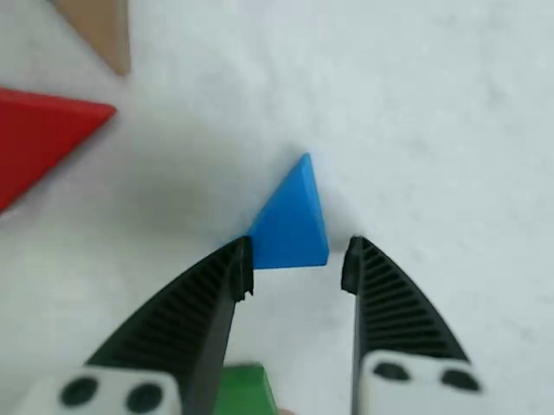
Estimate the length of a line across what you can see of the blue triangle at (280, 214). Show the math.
Physical size ≈ 2.0 cm
Opposite edges: (255, 218), (321, 208)
Size in pixels = √((321 - 255)² + (218 - 208)²) = 67 px
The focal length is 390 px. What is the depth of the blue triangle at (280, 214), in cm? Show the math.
Depth = focal length · physical size / size in pixels = 390 · 2.0 / 67 = 11.6 cm
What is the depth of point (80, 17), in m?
0.09
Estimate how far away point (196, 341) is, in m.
0.09
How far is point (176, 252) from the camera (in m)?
0.12
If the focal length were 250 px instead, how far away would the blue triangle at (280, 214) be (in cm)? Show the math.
Depth = focal length · physical size / size in pixels = 250 · 2.0 / 67 = 7.5 cm
